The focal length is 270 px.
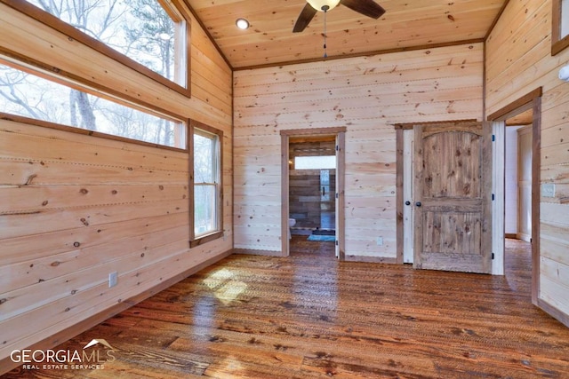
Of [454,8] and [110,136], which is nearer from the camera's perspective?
[110,136]

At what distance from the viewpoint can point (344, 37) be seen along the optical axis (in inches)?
146

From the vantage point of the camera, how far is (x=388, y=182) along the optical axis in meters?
3.92

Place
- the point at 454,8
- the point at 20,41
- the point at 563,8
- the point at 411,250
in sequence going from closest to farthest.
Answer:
the point at 20,41 < the point at 563,8 < the point at 454,8 < the point at 411,250

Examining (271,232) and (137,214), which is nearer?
(137,214)

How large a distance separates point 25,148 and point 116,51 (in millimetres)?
1190

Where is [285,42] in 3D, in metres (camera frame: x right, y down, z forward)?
(0.02, -2.13, 3.84)

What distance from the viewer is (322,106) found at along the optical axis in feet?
13.6

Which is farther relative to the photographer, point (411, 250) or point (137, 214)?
point (411, 250)

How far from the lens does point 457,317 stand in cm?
232

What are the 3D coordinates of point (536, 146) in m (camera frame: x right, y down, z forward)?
(2.38, -0.40, 2.51)

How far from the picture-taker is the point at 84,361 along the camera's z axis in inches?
70.4

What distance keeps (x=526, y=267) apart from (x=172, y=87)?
5.19 meters

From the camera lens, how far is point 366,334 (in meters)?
2.07

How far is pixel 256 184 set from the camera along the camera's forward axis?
14.5 feet

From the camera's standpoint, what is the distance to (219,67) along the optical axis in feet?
13.4

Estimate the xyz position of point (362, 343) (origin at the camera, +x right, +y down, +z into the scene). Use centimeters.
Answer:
(57, 113, 196)

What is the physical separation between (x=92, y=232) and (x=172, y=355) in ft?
3.87

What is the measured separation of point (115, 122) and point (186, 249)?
5.56ft

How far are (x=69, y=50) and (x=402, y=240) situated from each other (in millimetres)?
4259

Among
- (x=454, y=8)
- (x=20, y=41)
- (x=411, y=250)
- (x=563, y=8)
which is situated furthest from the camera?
(x=411, y=250)

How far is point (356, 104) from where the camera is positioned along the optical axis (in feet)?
13.2

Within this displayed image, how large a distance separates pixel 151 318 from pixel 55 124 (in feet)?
5.68
